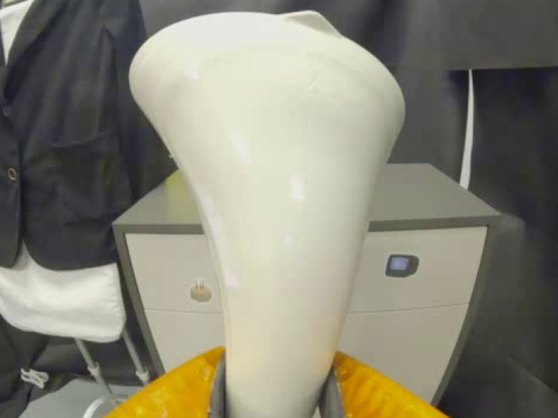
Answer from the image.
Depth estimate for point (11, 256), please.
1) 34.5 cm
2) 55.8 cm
2
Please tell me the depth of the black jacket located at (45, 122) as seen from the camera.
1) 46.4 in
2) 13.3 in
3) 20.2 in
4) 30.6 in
3
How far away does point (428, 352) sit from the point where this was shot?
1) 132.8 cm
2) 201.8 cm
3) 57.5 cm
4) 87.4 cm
3
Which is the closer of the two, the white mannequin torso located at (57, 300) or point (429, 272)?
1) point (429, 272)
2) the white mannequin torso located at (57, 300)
1
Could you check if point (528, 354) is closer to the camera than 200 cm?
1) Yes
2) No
1
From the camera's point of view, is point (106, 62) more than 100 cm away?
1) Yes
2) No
2
